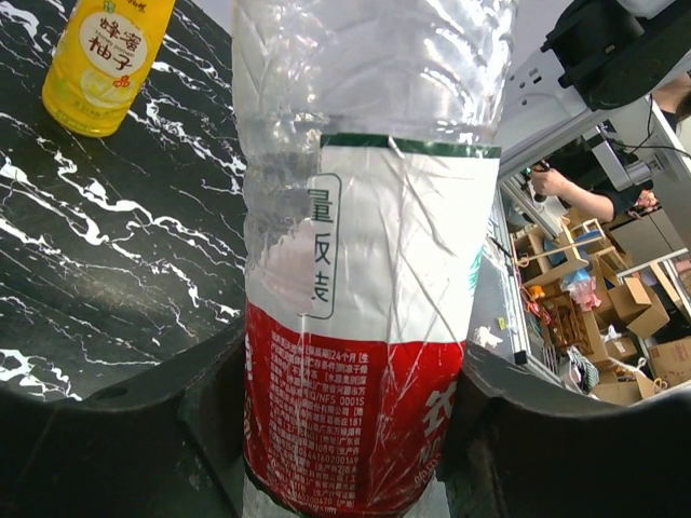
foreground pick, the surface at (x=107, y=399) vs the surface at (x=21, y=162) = The surface at (x=107, y=399).
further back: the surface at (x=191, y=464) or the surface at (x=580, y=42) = The surface at (x=580, y=42).
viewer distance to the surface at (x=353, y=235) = 3 inches.
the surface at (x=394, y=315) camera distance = 3 inches.
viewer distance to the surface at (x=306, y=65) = 3 inches.
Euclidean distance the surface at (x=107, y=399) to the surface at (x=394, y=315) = 2 inches.
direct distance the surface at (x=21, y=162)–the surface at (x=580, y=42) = 20 inches.
